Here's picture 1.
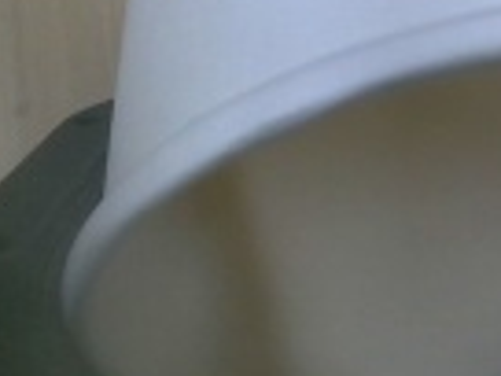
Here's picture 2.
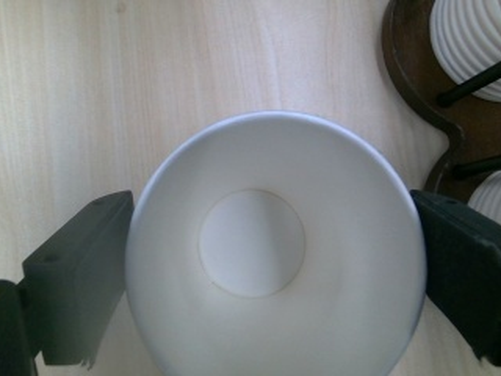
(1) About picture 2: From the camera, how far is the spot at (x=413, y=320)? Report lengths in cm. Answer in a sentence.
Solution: The spot at (x=413, y=320) appears at a camera distance of 8.4 centimeters.
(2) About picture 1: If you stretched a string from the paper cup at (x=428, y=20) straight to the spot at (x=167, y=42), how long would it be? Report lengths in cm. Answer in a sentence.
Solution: The Euclidean distance from the paper cup at (x=428, y=20) to the spot at (x=167, y=42) measures 2.1 centimeters.
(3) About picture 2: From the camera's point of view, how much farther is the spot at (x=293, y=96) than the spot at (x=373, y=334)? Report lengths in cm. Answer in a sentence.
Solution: Seen from the camera, the spot at (x=293, y=96) lies further off than the spot at (x=373, y=334) by about 9.6 centimeters.
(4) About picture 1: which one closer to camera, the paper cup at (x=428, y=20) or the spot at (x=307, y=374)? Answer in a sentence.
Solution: Between the paper cup at (x=428, y=20) and the spot at (x=307, y=374), the one more in the foreground is the paper cup at (x=428, y=20).
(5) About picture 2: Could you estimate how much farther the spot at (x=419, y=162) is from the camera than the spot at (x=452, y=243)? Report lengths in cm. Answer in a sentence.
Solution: With the spot at (x=452, y=243) set to zero depth, the spot at (x=419, y=162) sits at 10.8 centimeters.
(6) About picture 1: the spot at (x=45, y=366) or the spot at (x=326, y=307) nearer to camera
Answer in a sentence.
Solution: Of the spot at (x=45, y=366) and the spot at (x=326, y=307), the one in front from the camera's view is the spot at (x=45, y=366).
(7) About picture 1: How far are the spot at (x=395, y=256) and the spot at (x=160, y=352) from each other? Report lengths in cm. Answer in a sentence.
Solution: The spot at (x=395, y=256) and the spot at (x=160, y=352) are 3.2 centimeters apart.
